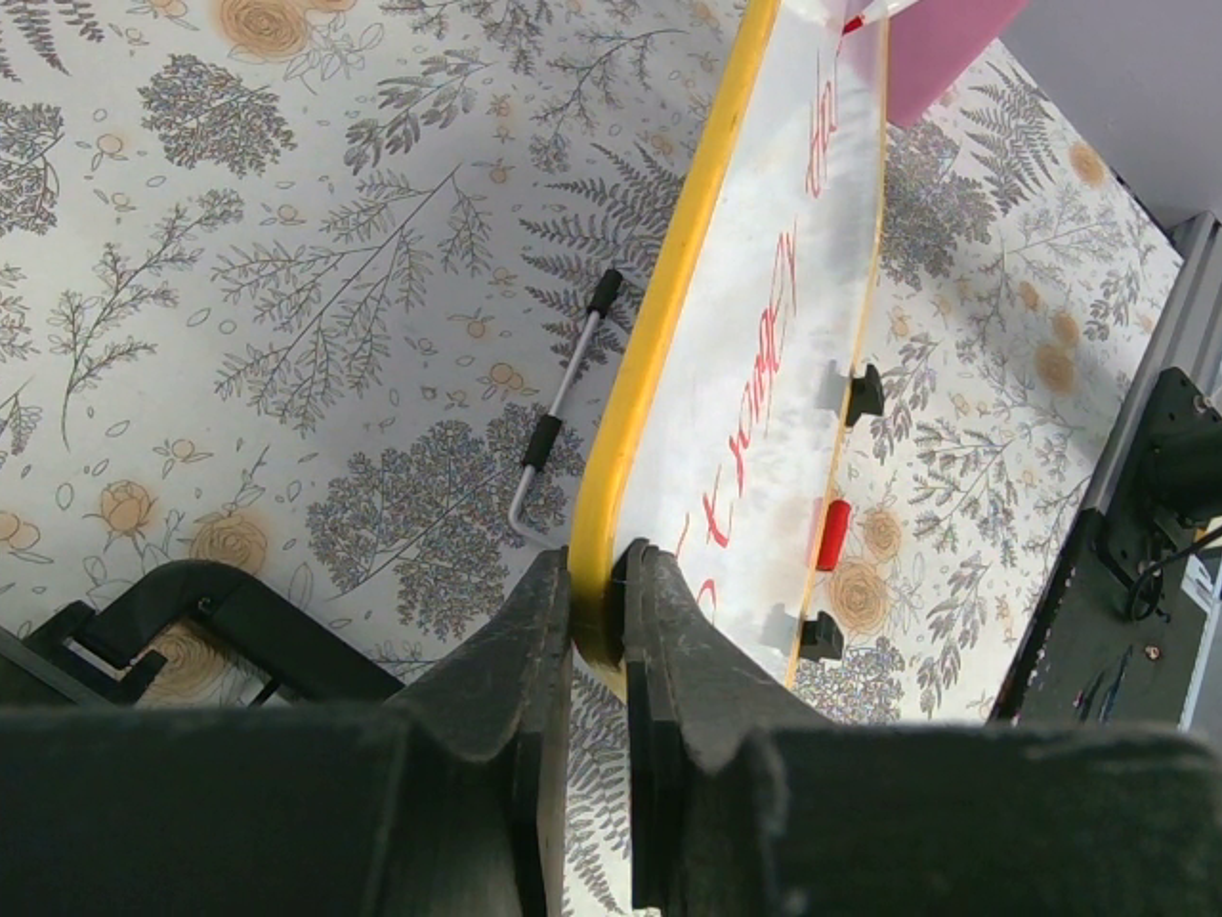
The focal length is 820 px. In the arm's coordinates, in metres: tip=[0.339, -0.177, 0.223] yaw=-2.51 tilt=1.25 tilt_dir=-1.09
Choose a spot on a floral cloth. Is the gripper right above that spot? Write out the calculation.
Floral cloth: pixel (220, 234)
Where the gripper would land: (398, 674)
Gap right in the picture ≈ -0.093 m
Gap up in the picture ≈ 0.178 m
Picture right, in the arm's axes = (cos(yaw), sin(yaw)) = (cos(-2.51), sin(-2.51)) = (-0.807, -0.590)
Picture up, in the arm's axes = (-sin(yaw), cos(yaw)) = (0.590, -0.807)
Move = gap right × picture right + gap up × picture up = -0.093 × (-0.807, -0.590) + 0.178 × (0.590, -0.807) = (0.180, -0.089) m
New position = tip + move = (0.339, -0.177) + (0.180, -0.089) = (0.519, -0.266) m
Length of the move = √(0.180² + (-0.089)²) = 0.201 m
Lined up (within 0.02 m)? 0.201 ≥ 0.02, so no
